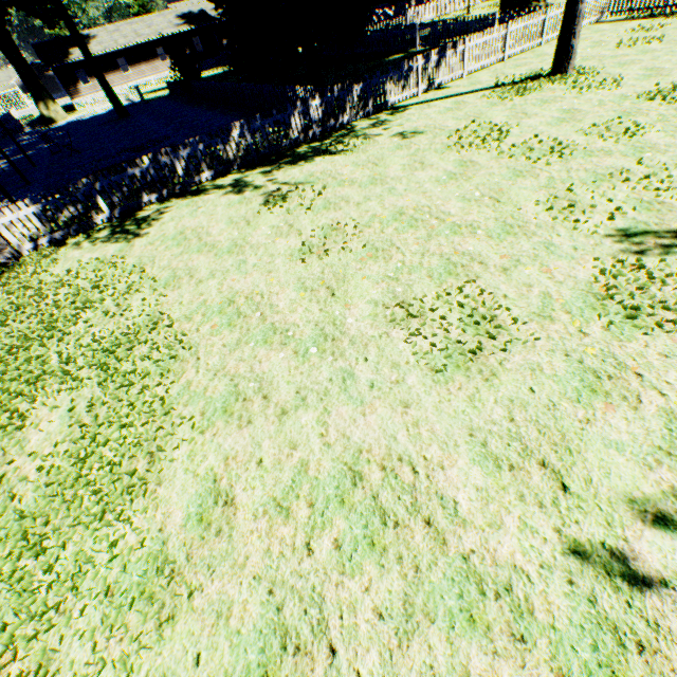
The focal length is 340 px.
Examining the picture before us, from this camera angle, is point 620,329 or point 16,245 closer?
point 620,329

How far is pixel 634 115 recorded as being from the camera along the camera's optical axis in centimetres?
838

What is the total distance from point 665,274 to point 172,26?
60703mm

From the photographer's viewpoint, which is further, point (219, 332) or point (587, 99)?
point (587, 99)

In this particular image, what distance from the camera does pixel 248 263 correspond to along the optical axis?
7.05 metres

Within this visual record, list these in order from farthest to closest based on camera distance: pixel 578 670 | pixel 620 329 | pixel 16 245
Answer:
pixel 16 245, pixel 620 329, pixel 578 670

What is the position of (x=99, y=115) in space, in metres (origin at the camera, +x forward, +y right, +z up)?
(33.31, -23.47, 21.91)

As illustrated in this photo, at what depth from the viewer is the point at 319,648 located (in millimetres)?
2627

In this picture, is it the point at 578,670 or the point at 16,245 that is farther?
the point at 16,245

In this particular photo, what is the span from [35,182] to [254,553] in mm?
22408

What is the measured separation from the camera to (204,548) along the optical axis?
10.9 ft

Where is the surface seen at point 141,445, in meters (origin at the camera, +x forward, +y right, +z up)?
(4.28, -2.49, -1.36)

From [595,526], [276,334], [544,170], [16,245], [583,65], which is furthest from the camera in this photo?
[583,65]

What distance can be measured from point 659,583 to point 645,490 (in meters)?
0.71

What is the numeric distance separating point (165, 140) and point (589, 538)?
22.6 metres

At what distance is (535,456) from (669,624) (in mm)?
1319

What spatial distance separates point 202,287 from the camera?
6754 mm

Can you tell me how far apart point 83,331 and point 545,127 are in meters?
12.0

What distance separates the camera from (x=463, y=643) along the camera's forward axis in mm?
2490

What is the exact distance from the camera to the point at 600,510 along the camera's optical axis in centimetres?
289

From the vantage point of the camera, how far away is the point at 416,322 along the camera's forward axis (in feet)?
16.1

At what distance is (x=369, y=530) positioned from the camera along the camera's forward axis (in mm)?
3133

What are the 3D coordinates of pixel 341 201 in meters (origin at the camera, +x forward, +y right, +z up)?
(8.28, 0.06, 3.35)
